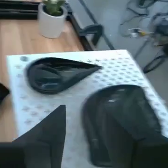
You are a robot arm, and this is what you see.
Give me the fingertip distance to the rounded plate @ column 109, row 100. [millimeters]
78
